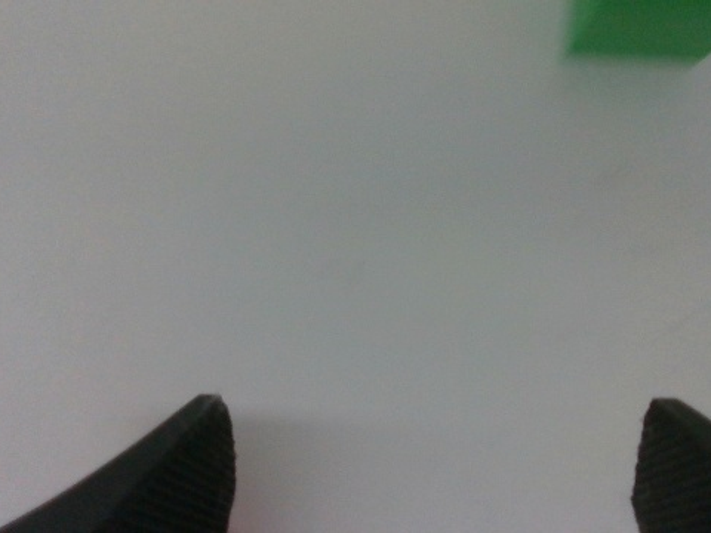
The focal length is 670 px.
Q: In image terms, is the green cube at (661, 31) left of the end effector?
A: No
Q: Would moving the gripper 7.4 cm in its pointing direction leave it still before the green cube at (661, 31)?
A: Yes
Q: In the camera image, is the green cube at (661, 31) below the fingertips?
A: No
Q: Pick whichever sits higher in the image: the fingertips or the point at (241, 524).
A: The fingertips
